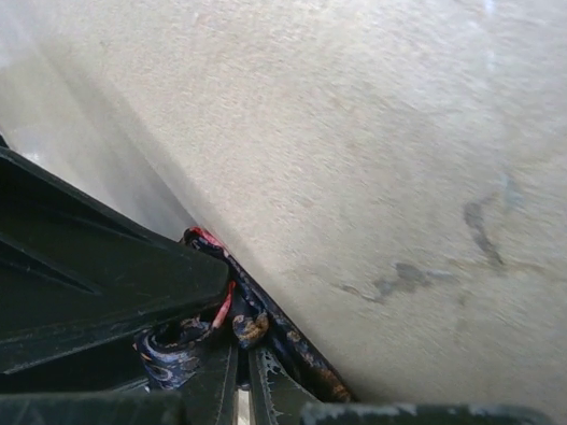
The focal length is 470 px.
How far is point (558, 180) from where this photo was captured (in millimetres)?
65

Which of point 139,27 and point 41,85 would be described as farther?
point 41,85

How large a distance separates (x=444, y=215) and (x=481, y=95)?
0.021m

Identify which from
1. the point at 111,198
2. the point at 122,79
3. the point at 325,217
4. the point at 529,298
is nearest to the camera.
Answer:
the point at 529,298

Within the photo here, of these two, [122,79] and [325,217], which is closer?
[325,217]

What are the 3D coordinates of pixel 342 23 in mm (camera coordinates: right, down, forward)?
(10, -32, 80)

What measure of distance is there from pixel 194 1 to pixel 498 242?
8.4 centimetres

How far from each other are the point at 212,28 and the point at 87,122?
0.112 meters

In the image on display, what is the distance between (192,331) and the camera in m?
0.131

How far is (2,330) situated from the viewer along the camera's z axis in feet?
0.370

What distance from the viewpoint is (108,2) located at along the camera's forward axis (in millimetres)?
141

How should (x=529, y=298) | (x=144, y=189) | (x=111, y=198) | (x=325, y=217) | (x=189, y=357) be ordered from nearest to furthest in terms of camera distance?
(x=529, y=298), (x=325, y=217), (x=189, y=357), (x=144, y=189), (x=111, y=198)

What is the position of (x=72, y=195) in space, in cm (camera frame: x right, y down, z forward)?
(-6.1, -0.5, 13.2)

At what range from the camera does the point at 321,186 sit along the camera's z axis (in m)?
0.101

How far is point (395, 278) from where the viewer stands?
9.4 cm

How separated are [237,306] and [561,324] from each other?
0.284 feet

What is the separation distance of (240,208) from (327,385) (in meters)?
0.053

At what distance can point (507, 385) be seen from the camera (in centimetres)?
8.4

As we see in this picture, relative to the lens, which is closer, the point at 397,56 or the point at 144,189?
the point at 397,56

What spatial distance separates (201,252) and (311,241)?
0.144 feet

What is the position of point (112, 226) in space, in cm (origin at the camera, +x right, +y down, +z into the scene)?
(-5.1, 0.4, 13.6)

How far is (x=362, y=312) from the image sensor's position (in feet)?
0.350

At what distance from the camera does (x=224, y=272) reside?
13.8 cm
